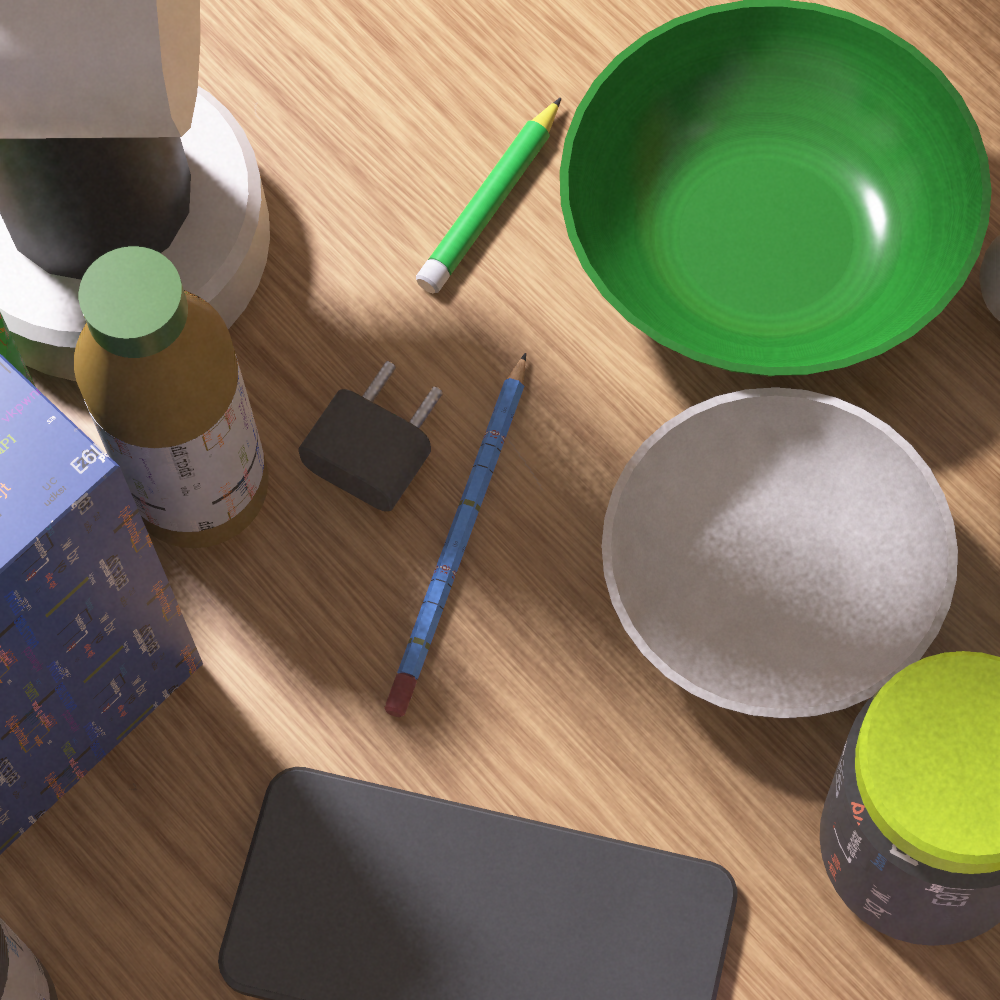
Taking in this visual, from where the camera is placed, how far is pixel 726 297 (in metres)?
0.865

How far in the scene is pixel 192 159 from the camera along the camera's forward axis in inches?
33.73

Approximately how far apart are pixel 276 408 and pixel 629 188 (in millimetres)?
146

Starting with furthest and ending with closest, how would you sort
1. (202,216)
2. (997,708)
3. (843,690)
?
1. (202,216)
2. (843,690)
3. (997,708)

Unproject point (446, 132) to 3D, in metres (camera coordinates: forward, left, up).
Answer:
(0.899, 0.019, 0.133)

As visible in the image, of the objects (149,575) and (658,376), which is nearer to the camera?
(149,575)

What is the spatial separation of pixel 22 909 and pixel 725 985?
0.225 m

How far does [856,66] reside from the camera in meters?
0.872

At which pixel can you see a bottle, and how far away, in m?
(169, 400), 0.742 m

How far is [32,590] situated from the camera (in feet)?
2.234

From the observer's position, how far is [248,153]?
85.9cm

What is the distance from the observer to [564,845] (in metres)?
0.787

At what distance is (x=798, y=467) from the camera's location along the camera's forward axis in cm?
83.3

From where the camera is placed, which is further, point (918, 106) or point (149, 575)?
point (918, 106)

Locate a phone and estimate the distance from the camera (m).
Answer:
(462,904), 0.781 m

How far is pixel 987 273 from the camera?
84.1 centimetres

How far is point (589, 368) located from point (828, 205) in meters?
0.105

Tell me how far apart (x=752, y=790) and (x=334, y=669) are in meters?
0.143

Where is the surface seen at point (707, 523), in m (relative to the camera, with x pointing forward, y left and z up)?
(0.833, -0.070, -0.008)
